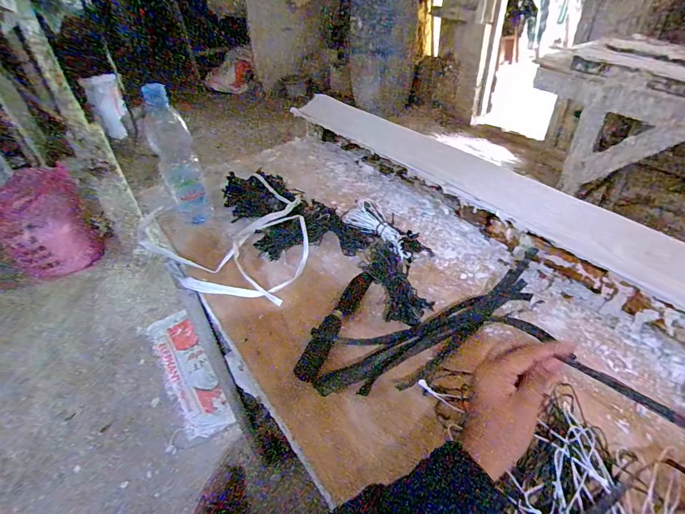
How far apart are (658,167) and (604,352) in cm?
101.1

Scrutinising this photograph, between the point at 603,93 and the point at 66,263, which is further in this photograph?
the point at 66,263

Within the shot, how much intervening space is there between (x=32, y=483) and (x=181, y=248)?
3.041ft

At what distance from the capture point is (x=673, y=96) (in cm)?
108.1

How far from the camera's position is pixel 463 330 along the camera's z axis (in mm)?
508

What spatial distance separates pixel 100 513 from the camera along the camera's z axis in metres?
1.036

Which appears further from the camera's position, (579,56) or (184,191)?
(579,56)

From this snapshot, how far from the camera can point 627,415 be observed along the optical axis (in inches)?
16.76

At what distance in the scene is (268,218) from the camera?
2.039ft

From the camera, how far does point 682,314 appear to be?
1.535 ft

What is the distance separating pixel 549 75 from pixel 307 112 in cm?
92.4

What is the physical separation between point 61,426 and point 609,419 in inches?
57.33

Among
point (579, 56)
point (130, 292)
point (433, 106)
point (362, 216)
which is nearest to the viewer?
point (362, 216)

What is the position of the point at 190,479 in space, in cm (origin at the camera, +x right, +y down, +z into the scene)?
(-43.6, 63.7, 109.8)

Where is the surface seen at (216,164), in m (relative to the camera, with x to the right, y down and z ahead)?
(-0.233, -0.170, 0.709)

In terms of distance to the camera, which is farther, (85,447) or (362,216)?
(85,447)

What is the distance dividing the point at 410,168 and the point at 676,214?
97.9cm

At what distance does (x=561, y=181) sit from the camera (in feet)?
4.688

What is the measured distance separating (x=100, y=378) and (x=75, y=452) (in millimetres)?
246

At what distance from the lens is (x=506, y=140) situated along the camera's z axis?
97.58 inches

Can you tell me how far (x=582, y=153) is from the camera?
1335 mm

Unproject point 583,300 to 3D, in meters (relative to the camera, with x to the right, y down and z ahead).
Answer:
(0.342, 0.061, 0.545)

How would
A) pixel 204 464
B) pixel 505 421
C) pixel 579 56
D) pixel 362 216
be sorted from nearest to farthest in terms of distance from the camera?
1. pixel 505 421
2. pixel 362 216
3. pixel 204 464
4. pixel 579 56
